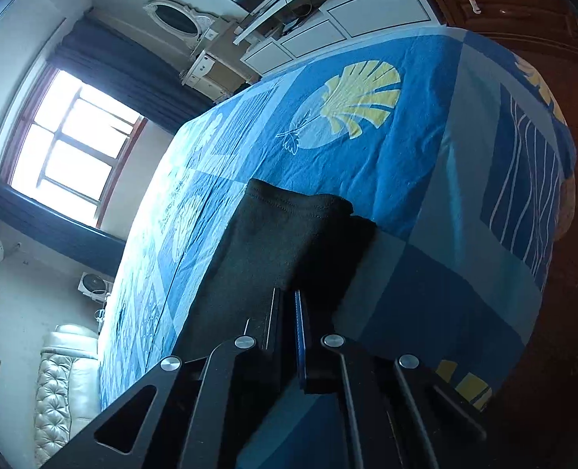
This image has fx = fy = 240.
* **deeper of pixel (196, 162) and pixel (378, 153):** pixel (196, 162)
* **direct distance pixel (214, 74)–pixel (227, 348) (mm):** 2654
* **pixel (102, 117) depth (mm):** 2147
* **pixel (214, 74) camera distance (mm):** 1988
